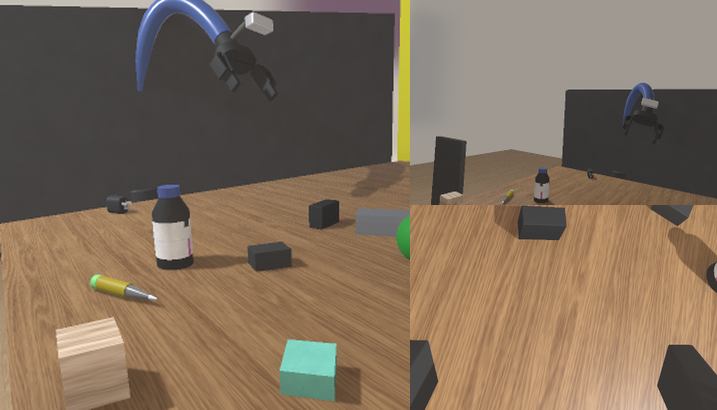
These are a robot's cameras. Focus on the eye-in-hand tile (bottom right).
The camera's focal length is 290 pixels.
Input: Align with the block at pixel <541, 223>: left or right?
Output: left
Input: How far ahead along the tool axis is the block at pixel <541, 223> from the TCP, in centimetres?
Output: 26.7
